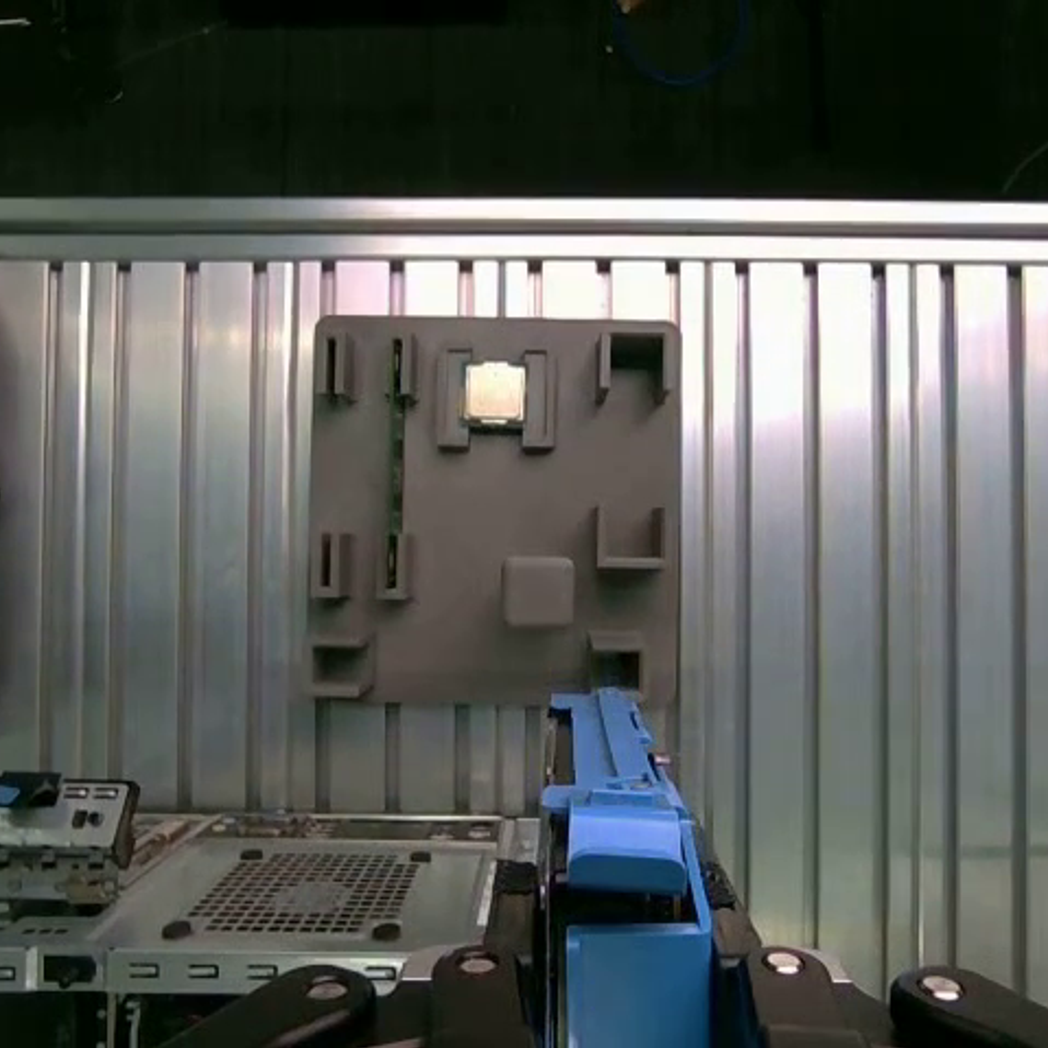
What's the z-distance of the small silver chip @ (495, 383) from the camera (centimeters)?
47.3
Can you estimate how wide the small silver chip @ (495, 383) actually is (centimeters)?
3.2
